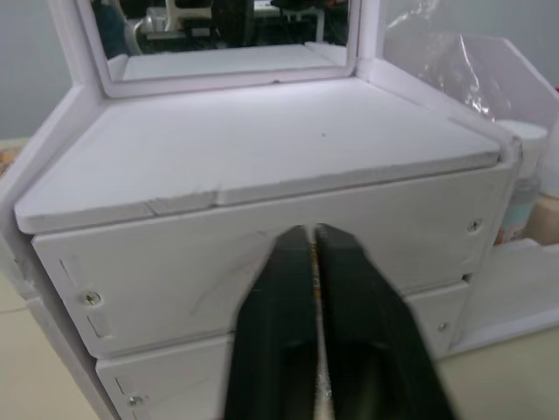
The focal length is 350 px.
camera range to the point at (x=482, y=140): 12.4 centimeters.
distance between the point at (x=83, y=32) and the shallow white drawer located at (x=192, y=271): 14.1 centimeters.
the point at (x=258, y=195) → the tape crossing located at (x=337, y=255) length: Not in this picture.
the point at (x=197, y=249) z distance from camera: 10.1 centimeters.
